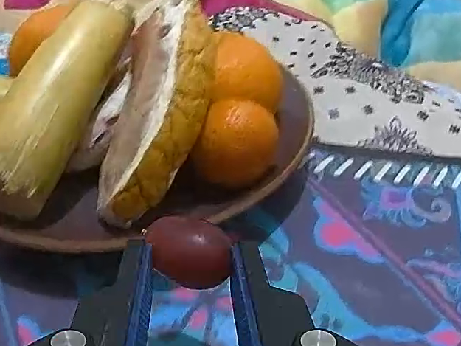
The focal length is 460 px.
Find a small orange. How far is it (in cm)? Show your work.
Pixel: (234, 150)
Edge pixels: (222, 186), (250, 100)
Span in pixels = √((250 − 222)² + (186 − 100)²) = 90 px
Actual span ≈ 3.6 cm
Depth = focal length × actual span ÷ span in pixels = 460 × 3.6 ÷ 90 = 18.4 cm
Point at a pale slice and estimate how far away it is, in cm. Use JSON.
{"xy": [160, 124], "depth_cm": 16.1}
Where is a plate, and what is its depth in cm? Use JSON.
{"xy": [66, 227], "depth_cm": 17.8}
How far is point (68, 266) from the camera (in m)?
0.178
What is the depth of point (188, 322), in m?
0.155
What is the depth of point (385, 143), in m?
0.224
